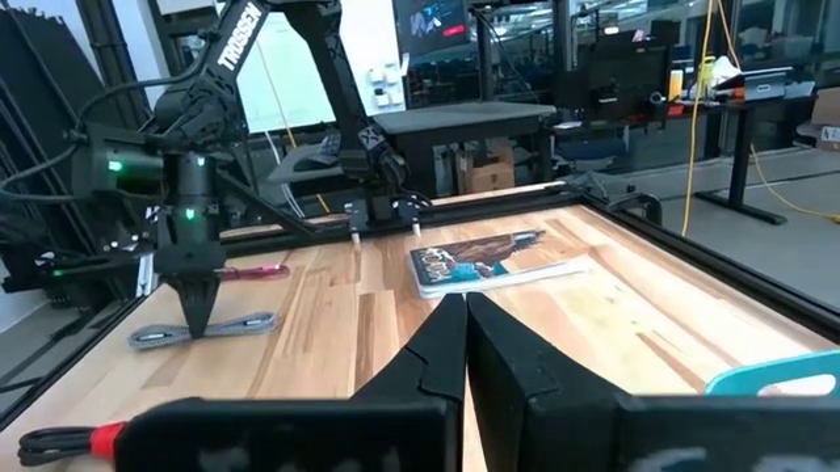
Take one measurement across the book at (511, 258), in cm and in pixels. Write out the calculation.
Actual span ≈ 22.9 cm
Opposite edges: (414, 275), (576, 248)
Apparent span = √((576 − 414)² + (275 − 248)²) = 164 px
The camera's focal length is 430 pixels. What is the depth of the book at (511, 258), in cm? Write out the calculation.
Depth = focal length × actual span ÷ apparent span = 430 × 22.9 ÷ 164 = 60.0 cm
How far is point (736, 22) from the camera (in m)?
3.67
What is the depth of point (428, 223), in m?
0.76
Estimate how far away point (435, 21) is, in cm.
118.4
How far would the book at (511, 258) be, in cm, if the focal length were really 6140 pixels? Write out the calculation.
Depth = focal length × actual span ÷ apparent span = 6140 × 22.9 ÷ 164 = 857.4 cm
